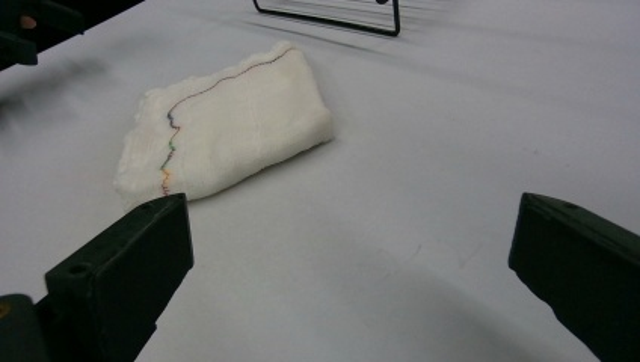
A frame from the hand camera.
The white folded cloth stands 2 centimeters high.
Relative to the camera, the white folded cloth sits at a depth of 22 centimeters.
